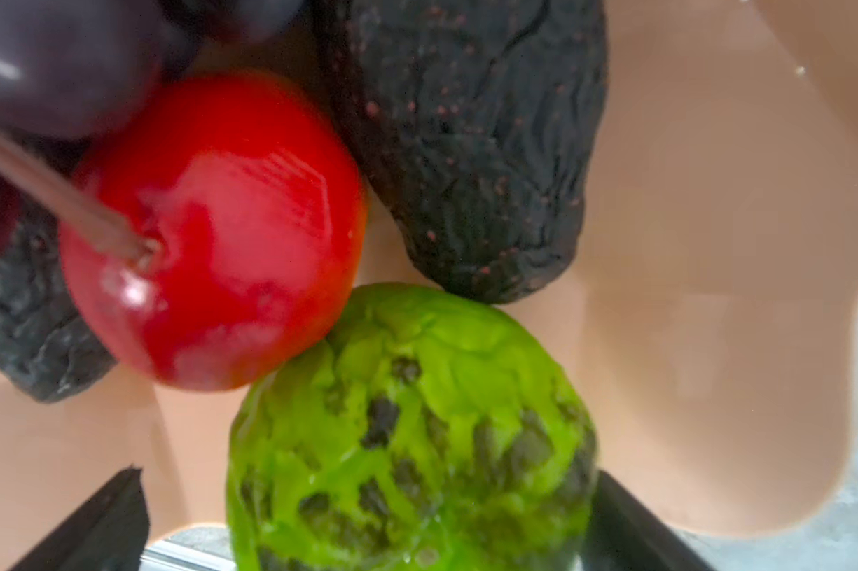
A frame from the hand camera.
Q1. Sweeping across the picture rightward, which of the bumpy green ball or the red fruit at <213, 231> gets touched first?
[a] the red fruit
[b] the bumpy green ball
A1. a

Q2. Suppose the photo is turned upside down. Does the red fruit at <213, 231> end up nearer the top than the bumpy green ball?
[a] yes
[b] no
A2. b

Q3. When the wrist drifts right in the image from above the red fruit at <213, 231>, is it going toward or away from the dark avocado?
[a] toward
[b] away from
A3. a

